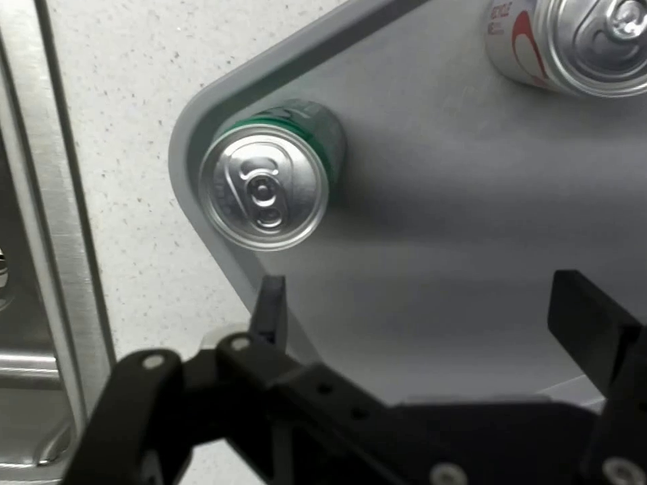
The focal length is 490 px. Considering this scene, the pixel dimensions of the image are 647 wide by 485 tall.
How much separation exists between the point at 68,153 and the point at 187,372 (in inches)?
10.07

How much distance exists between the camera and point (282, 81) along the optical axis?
28.1cm

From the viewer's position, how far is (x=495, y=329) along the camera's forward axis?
0.331 metres

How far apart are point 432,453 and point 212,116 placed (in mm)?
252

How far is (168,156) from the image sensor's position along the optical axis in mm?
294

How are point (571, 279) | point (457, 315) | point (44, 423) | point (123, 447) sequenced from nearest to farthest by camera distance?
point (123, 447) → point (571, 279) → point (457, 315) → point (44, 423)

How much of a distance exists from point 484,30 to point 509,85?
0.109 feet

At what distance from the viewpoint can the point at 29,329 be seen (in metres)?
0.522

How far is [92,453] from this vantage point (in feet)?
0.265

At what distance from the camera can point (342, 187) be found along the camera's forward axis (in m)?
0.305

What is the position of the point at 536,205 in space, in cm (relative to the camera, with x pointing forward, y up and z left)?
(29.8, 2.3, -12.9)

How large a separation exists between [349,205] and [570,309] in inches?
6.96

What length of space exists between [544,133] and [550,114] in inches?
0.42

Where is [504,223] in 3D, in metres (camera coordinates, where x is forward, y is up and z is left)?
(0.304, 0.012, -0.112)

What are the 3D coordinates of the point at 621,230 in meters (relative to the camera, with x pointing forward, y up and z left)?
(0.299, 0.008, -0.181)

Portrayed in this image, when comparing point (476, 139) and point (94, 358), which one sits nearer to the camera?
point (476, 139)

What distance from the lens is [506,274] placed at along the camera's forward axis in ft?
1.037

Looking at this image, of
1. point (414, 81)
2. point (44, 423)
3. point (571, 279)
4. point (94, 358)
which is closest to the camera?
point (571, 279)

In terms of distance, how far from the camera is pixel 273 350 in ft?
0.361

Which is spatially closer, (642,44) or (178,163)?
(642,44)

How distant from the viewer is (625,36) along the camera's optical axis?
169 mm

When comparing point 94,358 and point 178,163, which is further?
point 94,358

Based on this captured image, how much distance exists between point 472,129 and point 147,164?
7.94 inches
